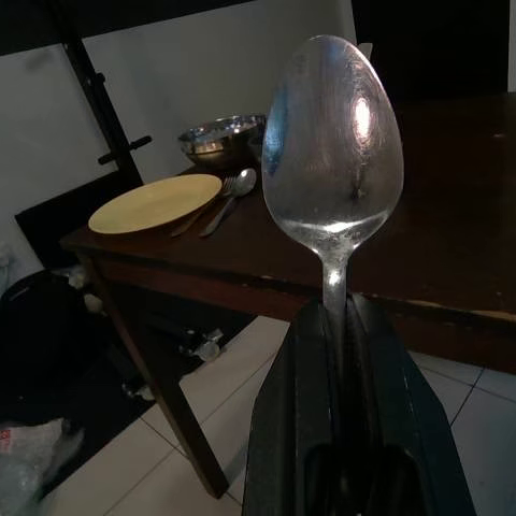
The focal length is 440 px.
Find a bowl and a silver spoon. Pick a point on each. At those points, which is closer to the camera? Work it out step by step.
Bowl: at (215, 145), depth ≈ 79.1 cm
Silver spoon: at (332, 156), depth ≈ 12.5 cm
Compare the depths: 12.5 < 79.1
Answer: silver spoon
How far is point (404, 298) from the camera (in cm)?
35.4
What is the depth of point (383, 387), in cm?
7.3
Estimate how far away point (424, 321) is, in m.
0.350
